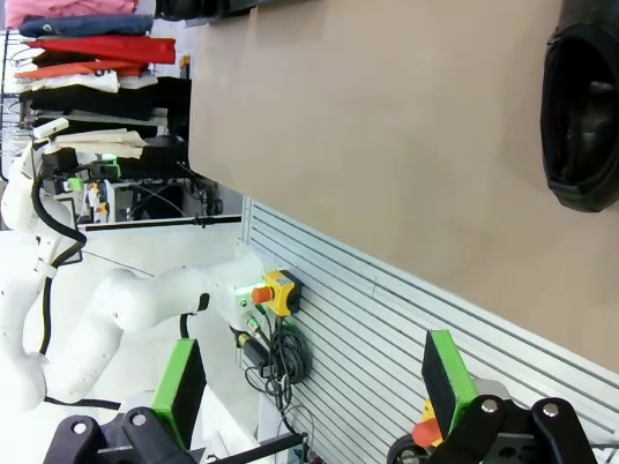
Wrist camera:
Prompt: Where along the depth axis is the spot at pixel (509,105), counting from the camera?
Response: Somewhere near 36.4 centimeters.

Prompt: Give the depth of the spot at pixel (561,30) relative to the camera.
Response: Approximately 23.1 centimeters.

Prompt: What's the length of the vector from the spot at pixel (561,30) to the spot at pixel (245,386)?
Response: Somewhere around 122.6 centimeters.

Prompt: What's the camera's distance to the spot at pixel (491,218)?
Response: 39.8 centimeters, roughly.

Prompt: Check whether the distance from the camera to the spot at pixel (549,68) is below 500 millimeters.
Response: Yes.

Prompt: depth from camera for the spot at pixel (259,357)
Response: It's 106.7 centimeters away.

